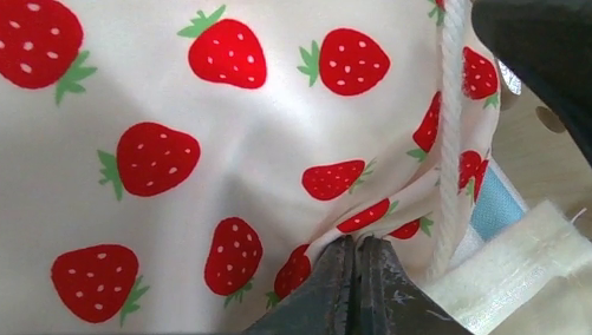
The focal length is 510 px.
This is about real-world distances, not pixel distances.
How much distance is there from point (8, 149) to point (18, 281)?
0.024 metres

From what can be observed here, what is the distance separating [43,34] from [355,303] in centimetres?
7.4

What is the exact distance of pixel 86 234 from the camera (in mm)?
106

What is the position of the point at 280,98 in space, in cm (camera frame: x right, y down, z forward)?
(-0.3, -1.5, 11.6)

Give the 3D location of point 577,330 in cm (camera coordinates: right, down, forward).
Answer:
(7.4, 4.3, 12.3)

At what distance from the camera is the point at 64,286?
10.5 centimetres

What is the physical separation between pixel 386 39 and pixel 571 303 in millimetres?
84

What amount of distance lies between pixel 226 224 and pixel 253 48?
0.039 m

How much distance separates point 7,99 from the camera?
0.096 meters

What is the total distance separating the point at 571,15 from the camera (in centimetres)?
7.7

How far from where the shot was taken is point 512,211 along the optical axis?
0.175 metres

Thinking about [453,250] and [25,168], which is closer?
[25,168]

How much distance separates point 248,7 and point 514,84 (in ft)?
0.398

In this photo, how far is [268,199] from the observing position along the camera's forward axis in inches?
4.71

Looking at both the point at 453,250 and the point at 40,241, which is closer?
the point at 40,241

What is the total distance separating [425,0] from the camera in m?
0.127

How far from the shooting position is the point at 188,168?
112 mm

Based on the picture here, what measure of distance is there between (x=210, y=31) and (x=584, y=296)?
113 millimetres

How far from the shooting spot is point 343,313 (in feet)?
0.287

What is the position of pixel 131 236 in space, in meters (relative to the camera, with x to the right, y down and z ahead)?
(-0.033, 0.014, 0.110)
